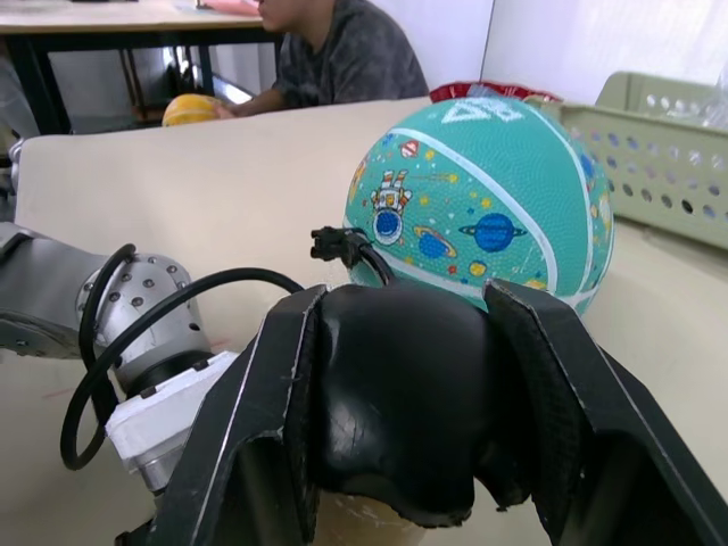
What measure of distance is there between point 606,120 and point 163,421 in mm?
484

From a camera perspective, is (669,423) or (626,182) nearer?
(669,423)

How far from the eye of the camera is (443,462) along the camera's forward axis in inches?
2.51

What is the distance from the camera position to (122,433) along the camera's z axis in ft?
0.482

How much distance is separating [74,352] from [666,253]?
0.513 metres

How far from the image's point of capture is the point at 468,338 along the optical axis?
0.077m

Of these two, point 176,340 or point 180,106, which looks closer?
point 176,340

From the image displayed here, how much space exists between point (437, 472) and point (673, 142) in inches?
18.97

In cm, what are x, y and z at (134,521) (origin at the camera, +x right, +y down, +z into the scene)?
(-11.6, 12.8, 22.0)

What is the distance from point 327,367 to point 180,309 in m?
0.179

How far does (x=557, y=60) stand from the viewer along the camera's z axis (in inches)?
33.73

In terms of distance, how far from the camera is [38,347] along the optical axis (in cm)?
23.1

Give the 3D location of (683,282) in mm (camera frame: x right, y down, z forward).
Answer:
(296, 12, 401)

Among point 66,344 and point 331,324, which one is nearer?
point 331,324

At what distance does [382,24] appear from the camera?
1.061 metres

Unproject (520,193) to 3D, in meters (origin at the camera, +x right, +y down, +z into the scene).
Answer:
(0.080, -0.039, 0.225)

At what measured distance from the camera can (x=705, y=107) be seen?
0.563 meters

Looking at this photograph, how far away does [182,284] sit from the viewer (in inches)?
9.67

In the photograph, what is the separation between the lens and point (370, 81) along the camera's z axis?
103.5 centimetres

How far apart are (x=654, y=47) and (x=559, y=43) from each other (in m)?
0.187

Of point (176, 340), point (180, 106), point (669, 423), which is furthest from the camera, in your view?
point (180, 106)

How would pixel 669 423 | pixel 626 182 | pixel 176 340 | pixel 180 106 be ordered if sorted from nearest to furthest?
pixel 669 423 → pixel 176 340 → pixel 626 182 → pixel 180 106

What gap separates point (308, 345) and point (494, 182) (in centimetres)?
18.2
